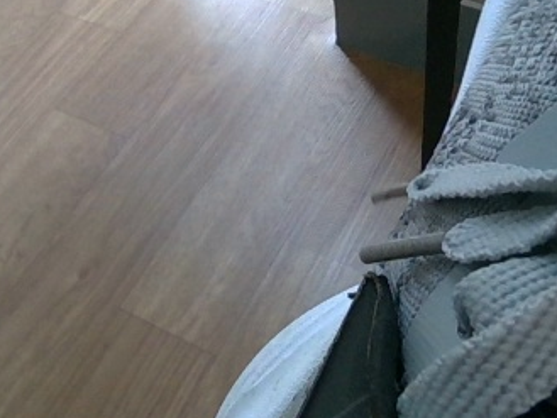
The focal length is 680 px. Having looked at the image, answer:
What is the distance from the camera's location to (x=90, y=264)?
30.01 inches

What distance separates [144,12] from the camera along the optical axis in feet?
3.21

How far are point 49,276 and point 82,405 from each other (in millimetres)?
155

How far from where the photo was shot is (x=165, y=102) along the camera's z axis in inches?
34.47

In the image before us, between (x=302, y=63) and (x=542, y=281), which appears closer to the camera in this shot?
(x=542, y=281)

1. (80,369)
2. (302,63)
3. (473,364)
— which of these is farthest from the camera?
(302,63)

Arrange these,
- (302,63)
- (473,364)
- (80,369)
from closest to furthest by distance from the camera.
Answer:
(473,364) < (80,369) < (302,63)

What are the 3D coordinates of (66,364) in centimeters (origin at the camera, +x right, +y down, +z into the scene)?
(-20.8, 15.3, 70.4)

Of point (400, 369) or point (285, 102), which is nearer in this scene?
point (400, 369)

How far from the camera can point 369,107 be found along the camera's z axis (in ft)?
2.67

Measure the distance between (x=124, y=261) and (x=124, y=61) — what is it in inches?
12.36

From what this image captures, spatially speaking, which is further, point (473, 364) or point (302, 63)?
point (302, 63)

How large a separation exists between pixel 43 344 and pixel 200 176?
0.24 metres

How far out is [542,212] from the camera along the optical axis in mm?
77

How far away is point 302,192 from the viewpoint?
760 mm

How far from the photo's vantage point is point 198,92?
2.866 ft

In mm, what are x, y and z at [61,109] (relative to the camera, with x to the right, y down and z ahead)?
(-282, -132, 901)

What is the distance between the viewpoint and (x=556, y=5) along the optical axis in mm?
98

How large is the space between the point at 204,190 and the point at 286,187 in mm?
97

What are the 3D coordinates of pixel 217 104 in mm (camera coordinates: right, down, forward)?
(-76, -134, 857)

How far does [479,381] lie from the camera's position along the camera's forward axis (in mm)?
65

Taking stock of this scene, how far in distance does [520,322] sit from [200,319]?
64.9 cm

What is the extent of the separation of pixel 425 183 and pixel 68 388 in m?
0.66
